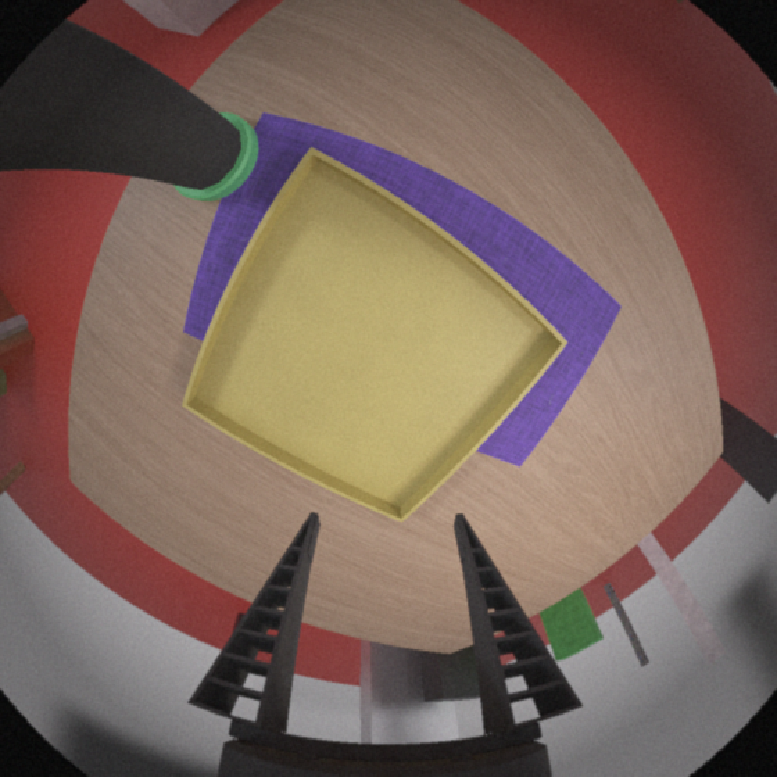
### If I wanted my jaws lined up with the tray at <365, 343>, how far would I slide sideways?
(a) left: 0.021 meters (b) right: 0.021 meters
(a) left: 0.021 meters

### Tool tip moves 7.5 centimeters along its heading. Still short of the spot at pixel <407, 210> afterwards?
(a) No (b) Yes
(b) Yes

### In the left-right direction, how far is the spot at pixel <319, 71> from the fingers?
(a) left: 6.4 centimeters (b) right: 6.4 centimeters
(a) left: 6.4 centimeters

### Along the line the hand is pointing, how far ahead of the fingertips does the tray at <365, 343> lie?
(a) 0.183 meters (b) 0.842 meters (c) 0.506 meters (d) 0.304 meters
(a) 0.183 meters

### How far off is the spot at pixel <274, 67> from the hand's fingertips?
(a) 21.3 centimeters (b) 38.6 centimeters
(b) 38.6 centimeters

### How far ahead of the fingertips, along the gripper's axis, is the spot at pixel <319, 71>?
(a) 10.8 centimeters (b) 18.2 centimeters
(b) 18.2 centimeters

